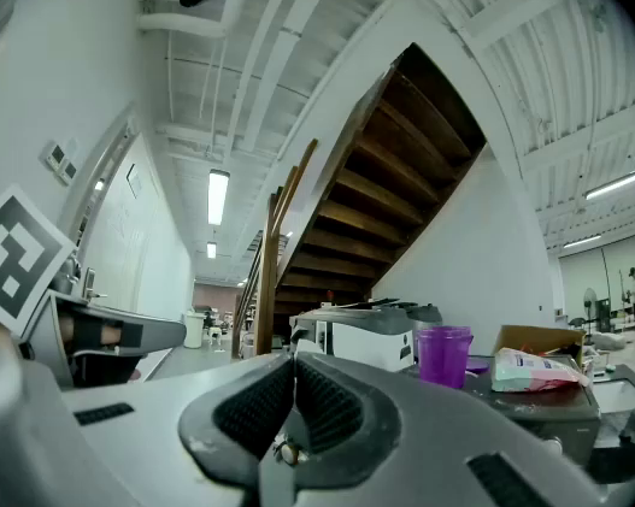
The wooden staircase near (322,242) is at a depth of 5 feet.
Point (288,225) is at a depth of 6 feet.
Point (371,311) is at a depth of 3 feet.
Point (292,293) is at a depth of 7 feet.
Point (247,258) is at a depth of 14 feet.
